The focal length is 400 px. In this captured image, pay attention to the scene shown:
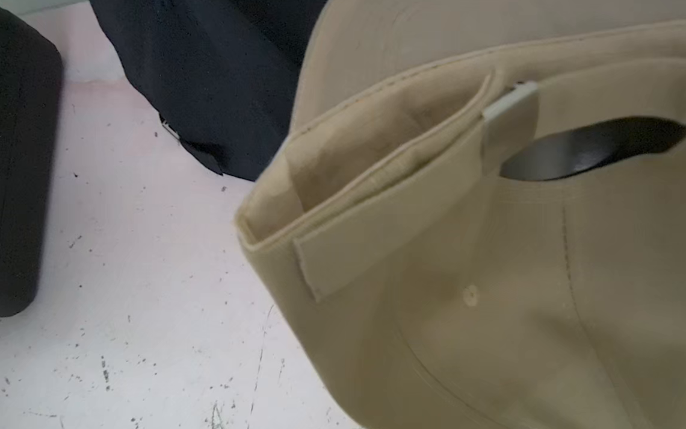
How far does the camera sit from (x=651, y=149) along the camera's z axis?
0.148 meters

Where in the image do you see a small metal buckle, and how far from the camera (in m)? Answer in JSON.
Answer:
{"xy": [508, 103], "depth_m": 0.113}

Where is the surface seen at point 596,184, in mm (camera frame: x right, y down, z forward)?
(102, -11, 164)

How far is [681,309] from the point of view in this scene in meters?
0.155

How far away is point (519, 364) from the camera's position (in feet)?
0.520

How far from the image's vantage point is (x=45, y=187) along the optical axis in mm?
281

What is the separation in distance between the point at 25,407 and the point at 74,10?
0.896 feet

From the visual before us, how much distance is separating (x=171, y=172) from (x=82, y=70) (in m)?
0.120

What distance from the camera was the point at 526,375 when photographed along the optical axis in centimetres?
15.5

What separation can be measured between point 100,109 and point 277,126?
0.176 m

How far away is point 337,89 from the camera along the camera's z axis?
0.428 ft

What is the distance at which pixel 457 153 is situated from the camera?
105 millimetres

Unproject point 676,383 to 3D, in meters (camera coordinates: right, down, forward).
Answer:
(0.122, 0.058, 0.147)

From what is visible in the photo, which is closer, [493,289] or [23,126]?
[493,289]

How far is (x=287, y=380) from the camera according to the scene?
210 millimetres

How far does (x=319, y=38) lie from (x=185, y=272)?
0.157 meters

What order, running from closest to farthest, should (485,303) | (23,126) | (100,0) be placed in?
1. (485,303)
2. (100,0)
3. (23,126)

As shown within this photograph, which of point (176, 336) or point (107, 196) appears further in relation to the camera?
point (107, 196)
